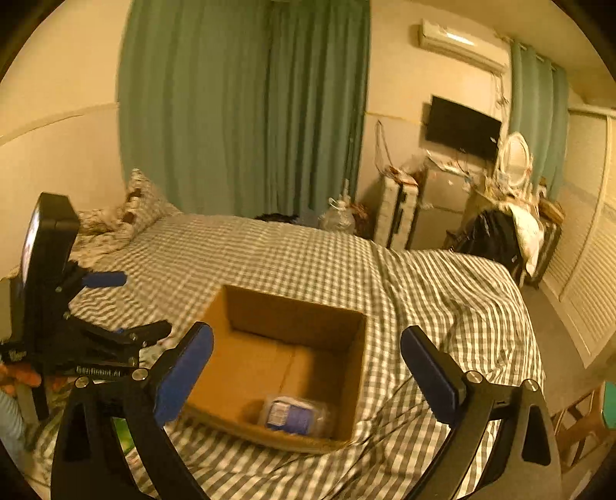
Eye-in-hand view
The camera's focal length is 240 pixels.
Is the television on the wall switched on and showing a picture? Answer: No, the television's screen is dark.
Please verify whether the lens is less than 80 centimeters from the open cardboard box at 293,315. (yes/no) Answer: yes
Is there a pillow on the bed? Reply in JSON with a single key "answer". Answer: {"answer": "yes"}
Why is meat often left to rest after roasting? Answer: Resting helps the meat keep its juices when it is sliced.
Okay, how far behind point 107,210 does point 320,165 sit? Answer: 155.7 centimeters
Check: point 468,314 nearer than 20 centimeters to camera? (yes/no) Answer: no
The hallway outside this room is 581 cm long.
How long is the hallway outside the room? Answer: The hallway is 581 cm long.
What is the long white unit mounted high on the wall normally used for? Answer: Cooling the room
